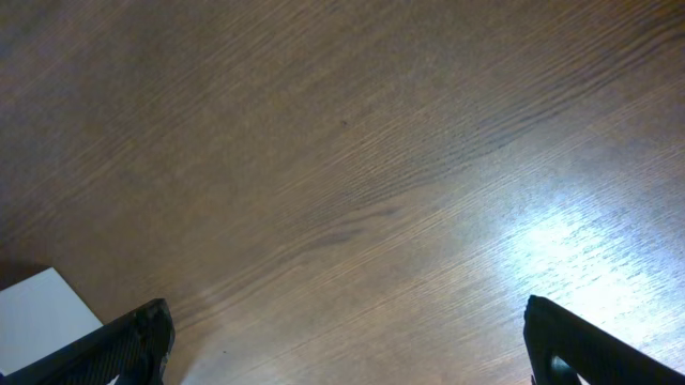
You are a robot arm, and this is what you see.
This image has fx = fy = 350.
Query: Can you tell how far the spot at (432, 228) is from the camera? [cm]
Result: The camera is 31.7 cm from the spot at (432, 228).
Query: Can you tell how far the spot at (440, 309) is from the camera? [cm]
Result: The camera is 33.3 cm from the spot at (440, 309).
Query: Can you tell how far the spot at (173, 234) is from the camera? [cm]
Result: The camera is 33.8 cm from the spot at (173, 234).
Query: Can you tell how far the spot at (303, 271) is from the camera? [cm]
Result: The camera is 33.6 cm from the spot at (303, 271).
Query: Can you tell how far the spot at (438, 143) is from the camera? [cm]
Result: The camera is 30.1 cm from the spot at (438, 143).
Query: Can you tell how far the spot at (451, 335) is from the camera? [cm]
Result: The camera is 33.8 cm from the spot at (451, 335).
